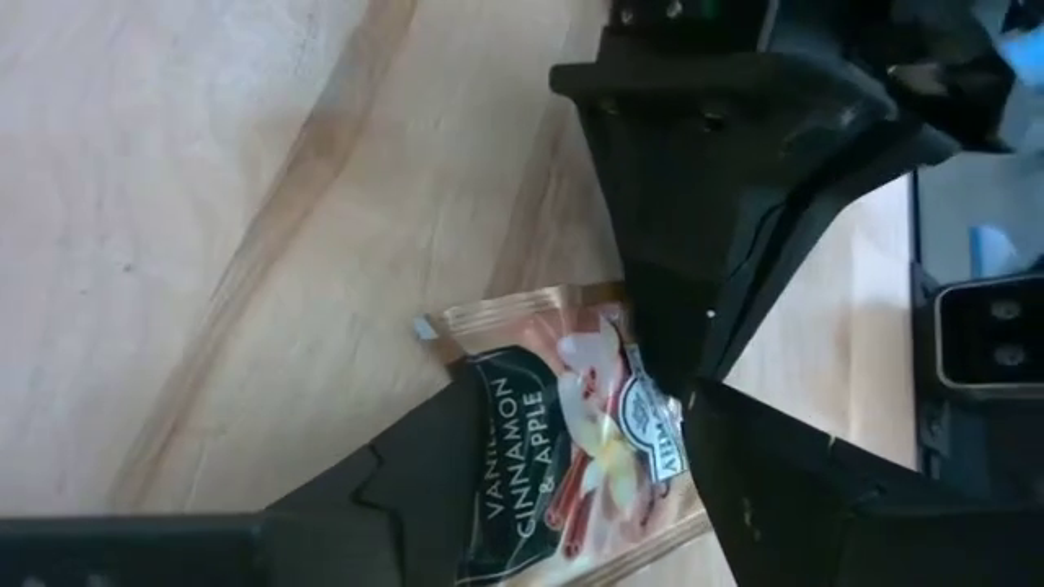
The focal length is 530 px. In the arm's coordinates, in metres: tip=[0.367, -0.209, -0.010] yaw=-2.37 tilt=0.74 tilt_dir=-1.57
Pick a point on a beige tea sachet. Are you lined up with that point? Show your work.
Beige tea sachet: pixel (561, 449)
Spot straight below the gripper: (575, 391)
Offset right in the image ≈ -0.009 m
Offset up in the image ≈ -0.011 m
Image right, in the arm's axes = (cos(yaw), sin(yaw)) = (cos(-2.37), sin(-2.37)) = (-0.717, -0.697)
Image up, in the arm's axes = (-sin(yaw), cos(yaw)) = (0.697, -0.717)
Move = offset right × image right + offset up × image up = -0.009 × (-0.717, -0.697) + (-0.011) × (0.697, -0.717) = (-0.001, 0.014) m
New position = tip + move = (0.367, -0.209) + (-0.001, 0.014) = (0.366, -0.195) m
Length of the move = √((-0.001)² + 0.014²) = 0.014 m
Lined up (within 0.02 m)? 0.014 < 0.02, so yes
